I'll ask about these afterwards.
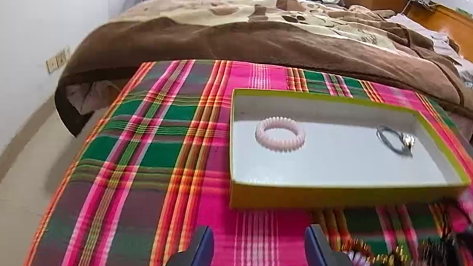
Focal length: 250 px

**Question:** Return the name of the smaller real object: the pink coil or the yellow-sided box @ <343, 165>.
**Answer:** the pink coil

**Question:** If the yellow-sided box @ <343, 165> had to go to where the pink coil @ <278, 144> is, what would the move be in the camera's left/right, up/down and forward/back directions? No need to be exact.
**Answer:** left by 7 cm, up by 2 cm and forward by 0 cm

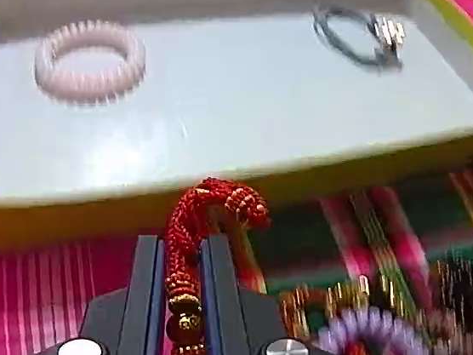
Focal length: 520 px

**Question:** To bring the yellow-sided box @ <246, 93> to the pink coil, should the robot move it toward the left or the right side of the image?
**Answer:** left

